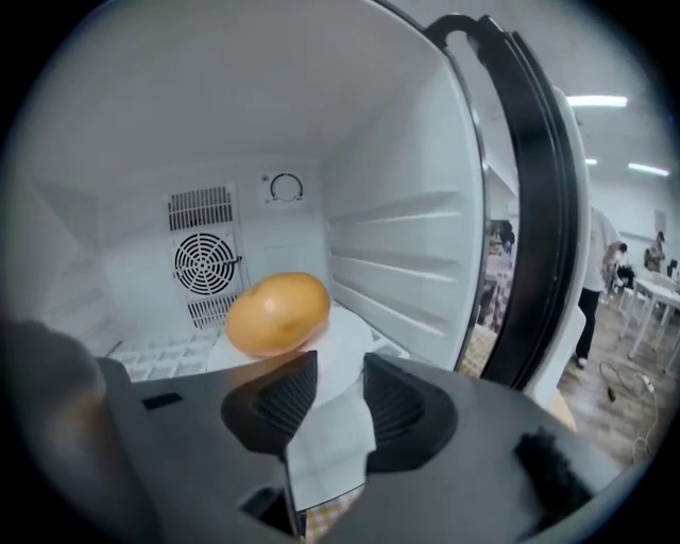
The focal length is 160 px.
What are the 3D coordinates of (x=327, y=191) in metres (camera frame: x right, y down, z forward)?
(-0.018, -0.107, 0.200)

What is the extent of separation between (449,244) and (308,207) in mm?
194

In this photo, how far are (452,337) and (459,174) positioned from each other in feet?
0.330

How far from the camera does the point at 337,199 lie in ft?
0.602

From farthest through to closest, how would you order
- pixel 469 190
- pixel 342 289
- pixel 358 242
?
pixel 342 289
pixel 358 242
pixel 469 190

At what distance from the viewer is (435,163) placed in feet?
0.256

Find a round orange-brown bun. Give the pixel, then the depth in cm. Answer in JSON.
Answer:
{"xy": [277, 313], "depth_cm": 10.5}

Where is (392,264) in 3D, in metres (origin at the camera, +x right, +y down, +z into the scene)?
(0.042, -0.007, 0.128)

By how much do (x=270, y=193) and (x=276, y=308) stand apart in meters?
0.169

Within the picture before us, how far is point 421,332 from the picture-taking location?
0.112m

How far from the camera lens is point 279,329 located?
0.105 meters

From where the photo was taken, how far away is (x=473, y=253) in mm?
74

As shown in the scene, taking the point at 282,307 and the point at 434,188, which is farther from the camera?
the point at 282,307

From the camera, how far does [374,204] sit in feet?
0.435

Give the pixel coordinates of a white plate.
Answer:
(345,341)

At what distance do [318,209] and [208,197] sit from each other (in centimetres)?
15.0

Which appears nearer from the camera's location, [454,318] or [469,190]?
[469,190]

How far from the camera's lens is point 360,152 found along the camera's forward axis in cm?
12.9

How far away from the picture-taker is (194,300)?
0.557 ft
